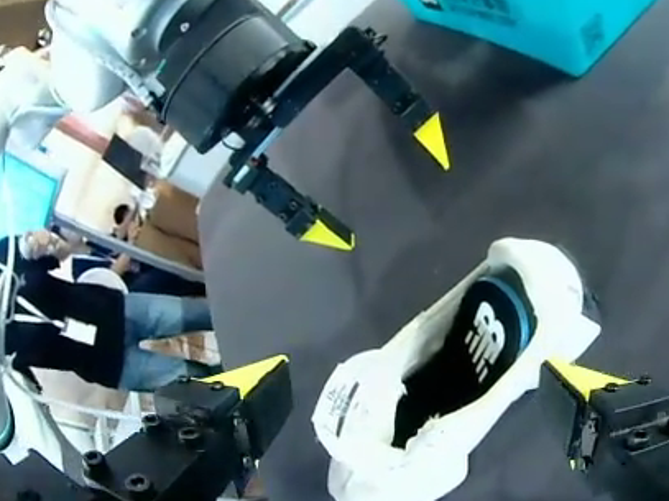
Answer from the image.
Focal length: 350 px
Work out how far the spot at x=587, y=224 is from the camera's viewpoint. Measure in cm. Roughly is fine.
Roughly 23 centimeters from the viewpoint.
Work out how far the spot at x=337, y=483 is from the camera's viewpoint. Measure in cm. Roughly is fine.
Roughly 25 centimeters from the viewpoint.
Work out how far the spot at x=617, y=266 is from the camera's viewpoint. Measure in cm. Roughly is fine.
Roughly 20 centimeters from the viewpoint.
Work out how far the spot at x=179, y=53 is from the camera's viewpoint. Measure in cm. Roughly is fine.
Roughly 13 centimeters from the viewpoint.
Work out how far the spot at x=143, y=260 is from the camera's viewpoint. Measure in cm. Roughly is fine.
Roughly 145 centimeters from the viewpoint.
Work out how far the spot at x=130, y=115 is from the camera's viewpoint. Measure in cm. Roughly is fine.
Roughly 284 centimeters from the viewpoint.
